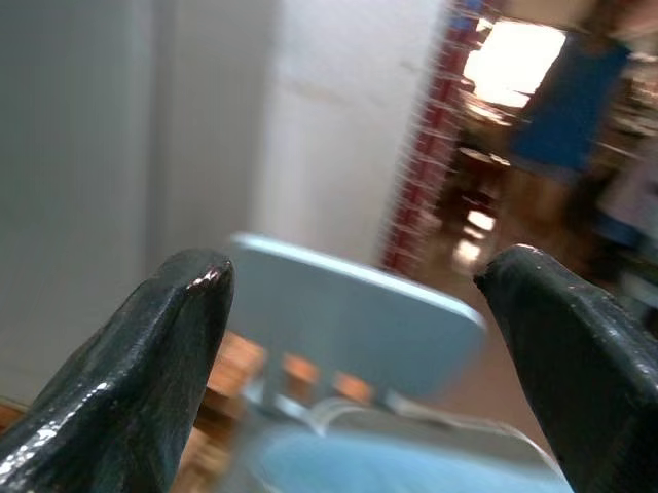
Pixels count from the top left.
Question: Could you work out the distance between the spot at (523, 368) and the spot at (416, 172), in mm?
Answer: 820 mm

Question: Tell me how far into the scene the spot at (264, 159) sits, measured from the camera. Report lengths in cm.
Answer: 84.4 cm

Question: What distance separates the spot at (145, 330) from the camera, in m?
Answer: 0.064 m

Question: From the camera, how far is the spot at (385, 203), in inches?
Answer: 36.1 in

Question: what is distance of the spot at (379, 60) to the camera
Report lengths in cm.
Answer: 82.8 cm

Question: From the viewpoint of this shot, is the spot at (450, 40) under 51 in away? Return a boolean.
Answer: true

